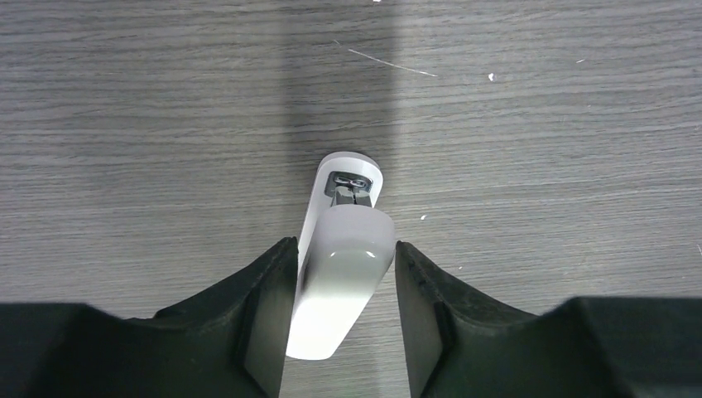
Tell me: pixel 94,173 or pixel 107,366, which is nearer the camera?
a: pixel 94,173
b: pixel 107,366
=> b: pixel 107,366
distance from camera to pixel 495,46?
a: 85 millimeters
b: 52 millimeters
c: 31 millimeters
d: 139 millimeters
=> d: 139 millimeters
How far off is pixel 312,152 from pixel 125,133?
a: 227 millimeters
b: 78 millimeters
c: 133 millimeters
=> b: 78 millimeters
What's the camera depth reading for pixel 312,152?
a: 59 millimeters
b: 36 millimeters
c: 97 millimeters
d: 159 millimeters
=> d: 159 millimeters
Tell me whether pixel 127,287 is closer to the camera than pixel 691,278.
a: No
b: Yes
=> b: Yes
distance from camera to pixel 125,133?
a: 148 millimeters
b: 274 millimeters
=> a: 148 millimeters
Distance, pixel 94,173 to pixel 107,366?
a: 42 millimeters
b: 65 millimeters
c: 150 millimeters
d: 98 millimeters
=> c: 150 millimeters
